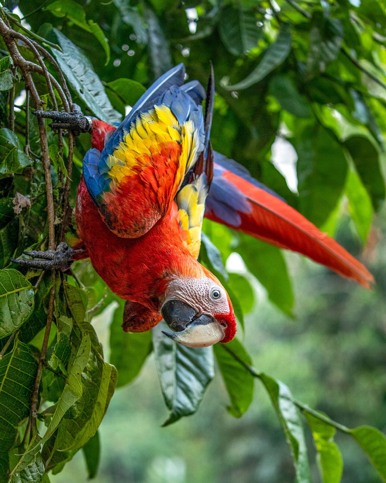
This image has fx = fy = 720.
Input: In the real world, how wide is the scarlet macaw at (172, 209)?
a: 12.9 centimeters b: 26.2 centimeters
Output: b
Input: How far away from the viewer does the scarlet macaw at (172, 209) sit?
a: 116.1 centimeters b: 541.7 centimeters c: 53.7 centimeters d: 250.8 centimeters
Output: a
